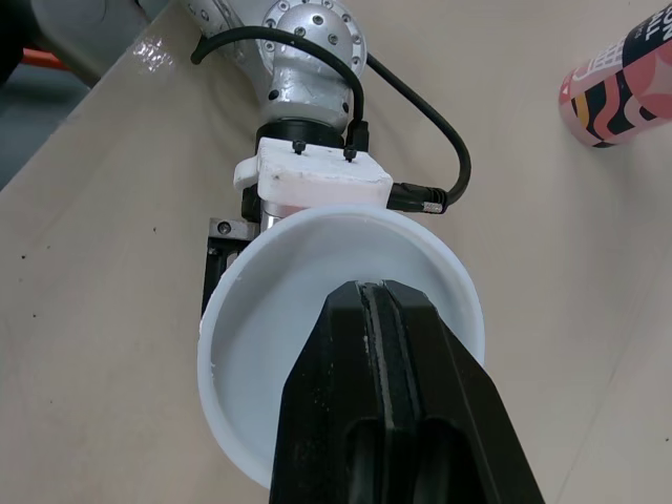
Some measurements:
[request] Compute the depth of point 280,342 in camera coordinates. In m, please. Just the number.
[reply] 0.100
[request] Tell me the distance from the viewpoint to point 614,353. In m, please. Just the number.
[reply] 0.303
[request] In this photo, does point 544,130 lie less than 0.1 m from the point the shot was taken from? Answer yes or no.
[reply] No.
[request] Tell me the distance between the camera and point 627,86. In m, please. Just the number.
[reply] 0.262
[request] Which object, point 218,88 or point 332,63, has more distance to the camera?
[reply] point 218,88
[request] Camera-to-point 60,164 range? In m, please. Just the number.
[reply] 0.229
[request] How far apart, point to point, are point 280,342 and point 332,63? In m, please. Just the number.
[reply] 0.149
[request] Please determine how far apart point 544,130 and point 60,164 are. In m, please. Just the number.
[reply] 0.328
